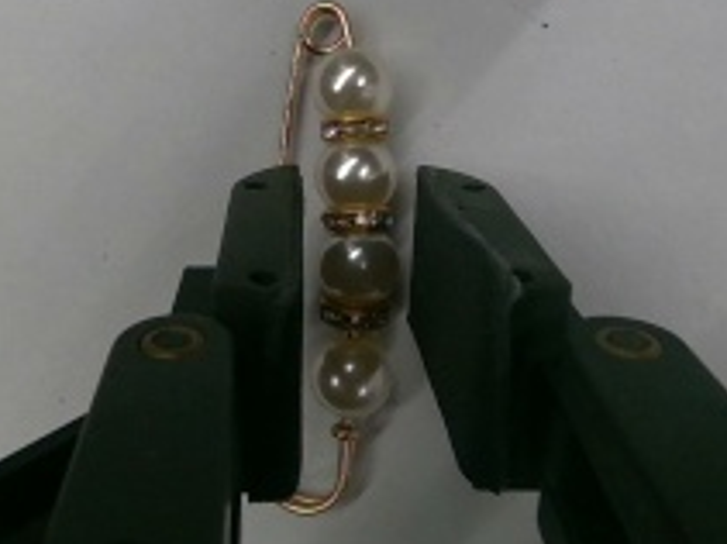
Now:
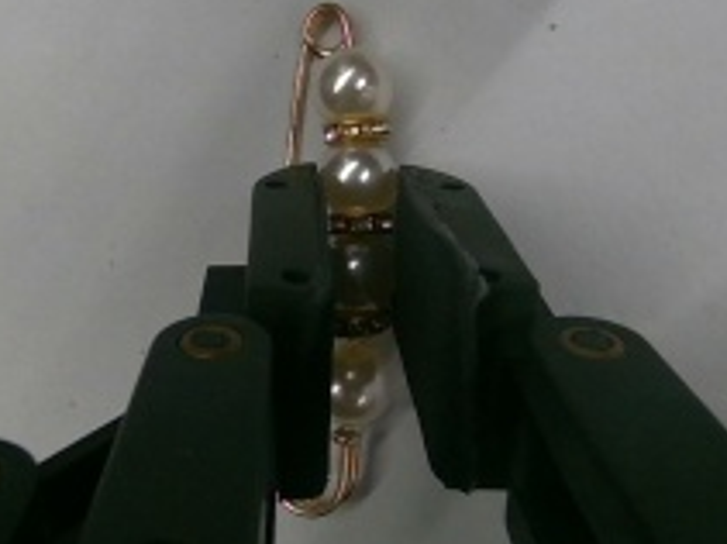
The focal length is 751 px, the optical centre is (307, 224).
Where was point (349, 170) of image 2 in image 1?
[348, 167]
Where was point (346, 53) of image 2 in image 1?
[345, 51]
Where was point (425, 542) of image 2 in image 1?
[416, 541]
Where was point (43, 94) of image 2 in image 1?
[41, 90]
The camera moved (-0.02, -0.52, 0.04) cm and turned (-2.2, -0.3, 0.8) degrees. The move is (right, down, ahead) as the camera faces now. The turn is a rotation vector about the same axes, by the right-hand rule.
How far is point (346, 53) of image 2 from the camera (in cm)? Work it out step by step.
Same point in image 1: (345, 51)
Lens distortion: small
Corrected for the turn = (345, 51) rotated by (2.2, 0.3, -0.8) degrees = (347, 20)
Disparity in y = 20 - 53 = -33 px
Pixels from centre = 20 - 224 = -204 px
Depth = (focal length × move down - pixels from centre × move ahead) / disparity = (751 × (-0.52) - (-204) × 0.04) / (-33) = (-390.52 - (-8.16)) / (-33) = -382.36 / (-33) = 11.6 cm
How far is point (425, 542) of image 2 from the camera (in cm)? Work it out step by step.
Same point in image 1: (416, 541)
Lens distortion: small
Corrected for the turn = (416, 541) rotated by (2.2, 0.3, -0.8) degrees = (422, 506)
Disparity in y = 506 - 542 = -36 px
Pixels from centre = 506 - 224 = 282 px
Depth = (focal length × move down - pixels from centre × move ahead) / disparity = (751 × (-0.52) - 282 × 0.04) / (-36) = (-390.52 - 11.28) / (-36) = -401.8 / (-36) = 11.2 cm
